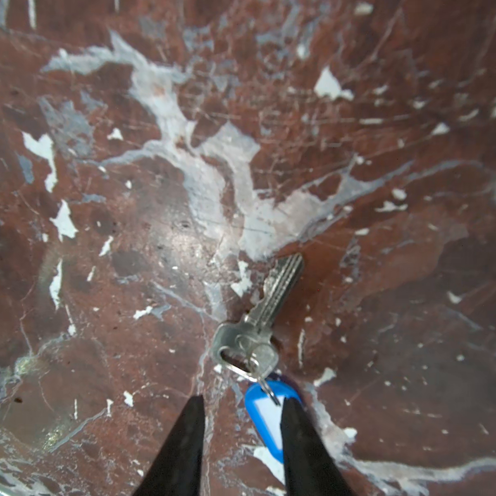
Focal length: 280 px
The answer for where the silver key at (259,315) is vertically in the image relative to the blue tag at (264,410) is up.
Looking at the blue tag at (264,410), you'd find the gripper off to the left in this shot.
